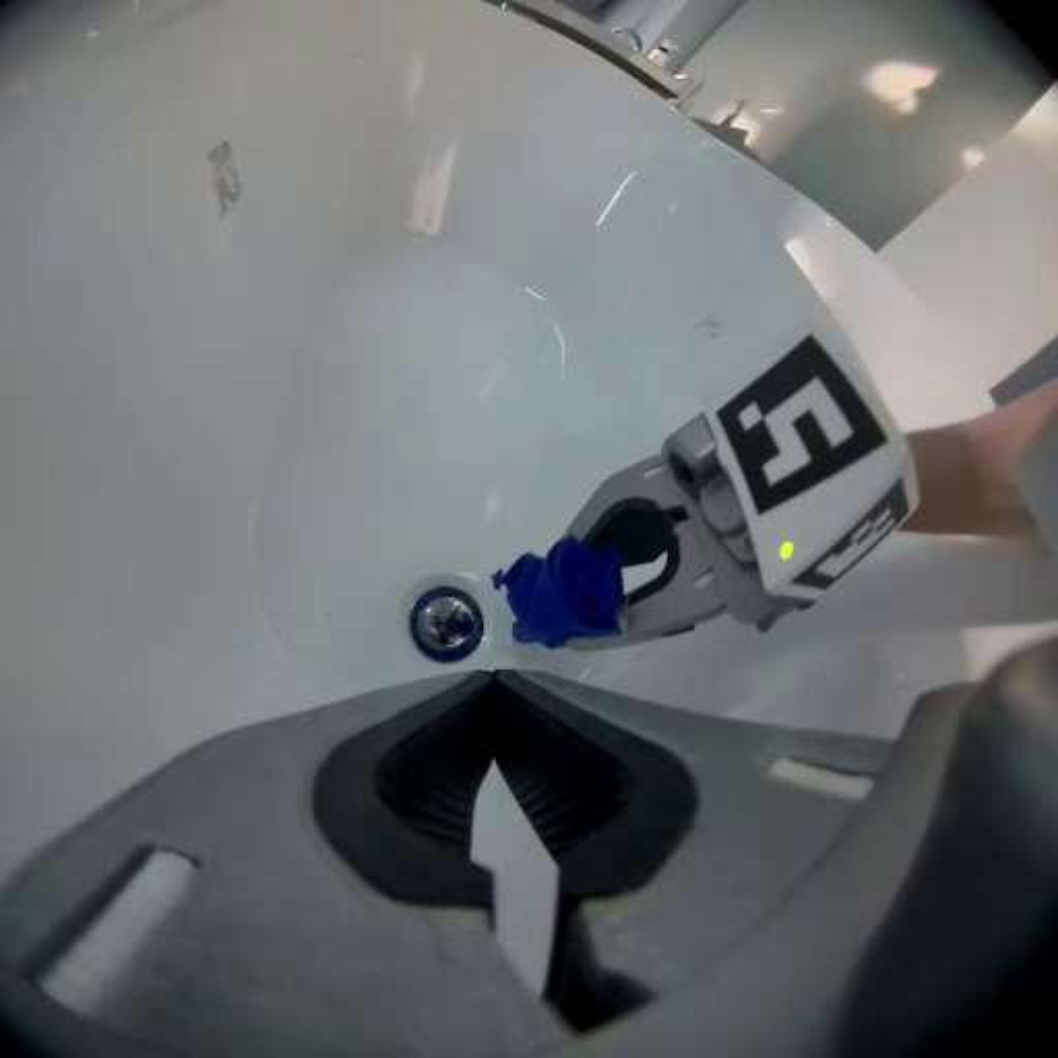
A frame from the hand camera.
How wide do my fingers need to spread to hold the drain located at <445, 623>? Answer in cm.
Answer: 5.8 cm
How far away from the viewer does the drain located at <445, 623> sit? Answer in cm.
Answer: 24.1 cm
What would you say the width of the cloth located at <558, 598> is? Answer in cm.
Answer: 6.6 cm
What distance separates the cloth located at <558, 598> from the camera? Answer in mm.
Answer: 150 mm
